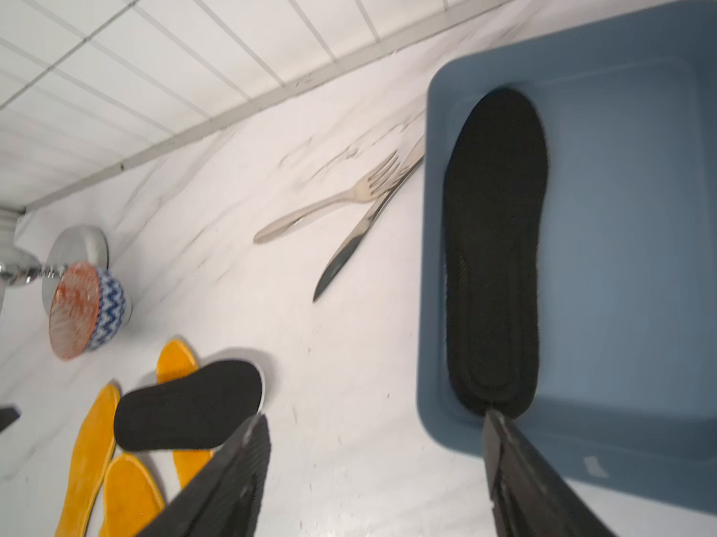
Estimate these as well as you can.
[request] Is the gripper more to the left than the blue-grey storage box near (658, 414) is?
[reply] Yes.
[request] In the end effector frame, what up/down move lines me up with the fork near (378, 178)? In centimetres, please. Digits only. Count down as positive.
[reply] -0.7
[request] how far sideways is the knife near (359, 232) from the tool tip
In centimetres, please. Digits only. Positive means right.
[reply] -2.0
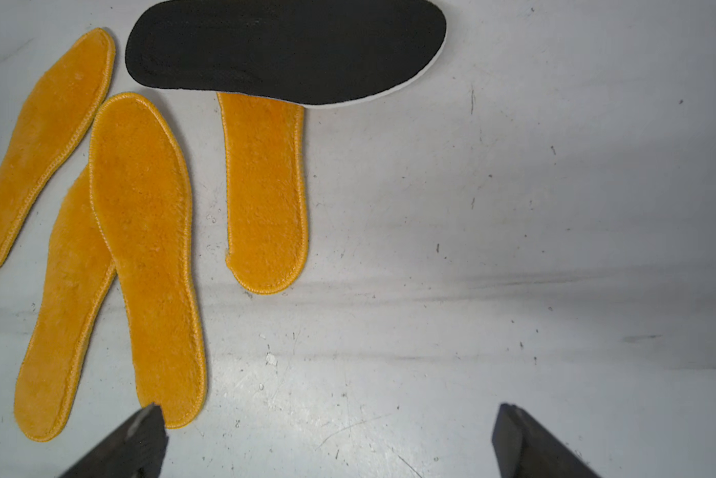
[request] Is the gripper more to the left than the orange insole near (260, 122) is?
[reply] No.
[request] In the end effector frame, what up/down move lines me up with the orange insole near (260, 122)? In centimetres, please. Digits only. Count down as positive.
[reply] -4.2
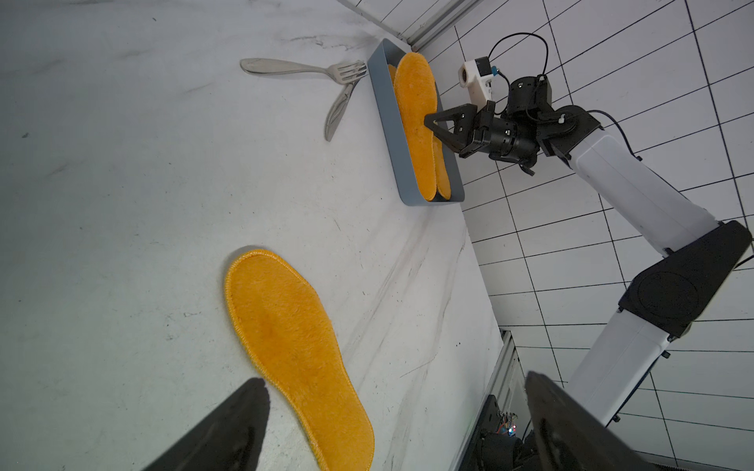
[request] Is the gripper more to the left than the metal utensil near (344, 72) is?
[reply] No.
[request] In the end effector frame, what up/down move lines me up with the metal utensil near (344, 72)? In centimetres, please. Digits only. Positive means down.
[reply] -11.4
